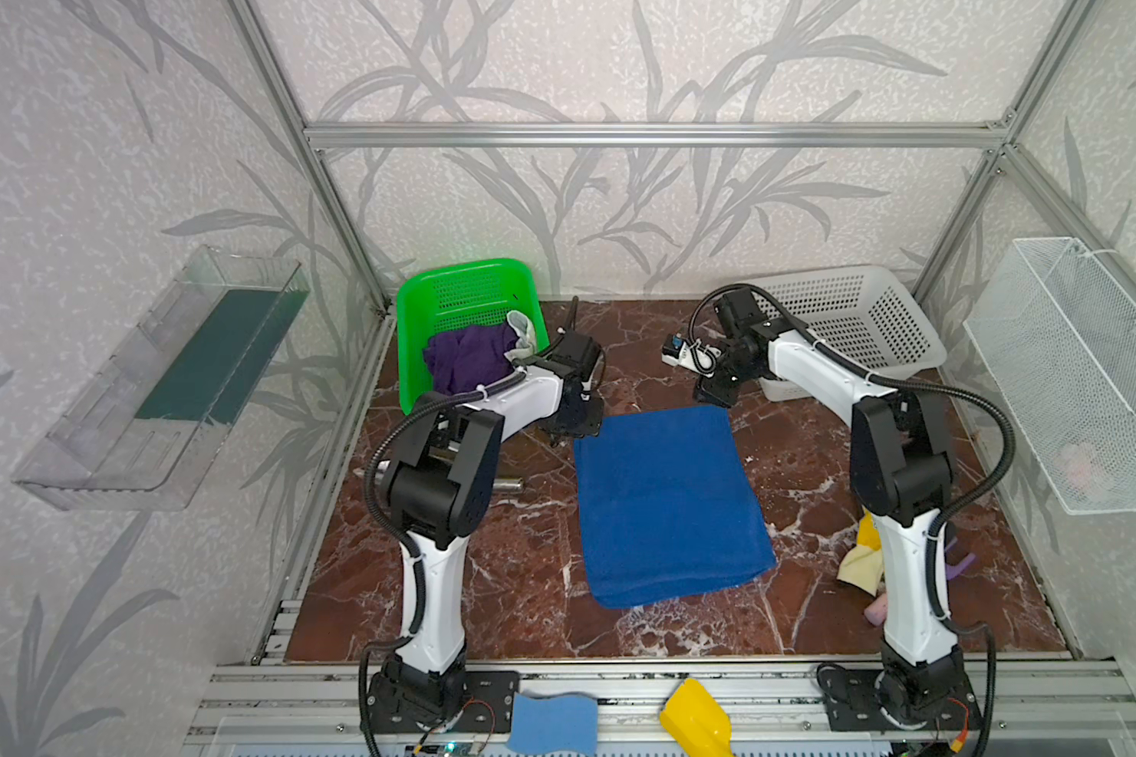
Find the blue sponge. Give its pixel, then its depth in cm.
(554, 722), 71.0 cm
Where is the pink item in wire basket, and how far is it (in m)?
(1075, 465), 0.749 m
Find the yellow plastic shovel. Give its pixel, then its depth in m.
(696, 718), 0.728 m
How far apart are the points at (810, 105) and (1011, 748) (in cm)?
97.1
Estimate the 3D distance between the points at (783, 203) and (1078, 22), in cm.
48.9
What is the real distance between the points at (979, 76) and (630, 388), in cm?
78.7
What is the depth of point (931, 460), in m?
0.590
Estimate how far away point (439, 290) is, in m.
1.178
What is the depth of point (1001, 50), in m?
0.882
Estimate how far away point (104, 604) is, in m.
0.623
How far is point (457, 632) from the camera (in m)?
0.659
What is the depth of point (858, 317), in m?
1.203
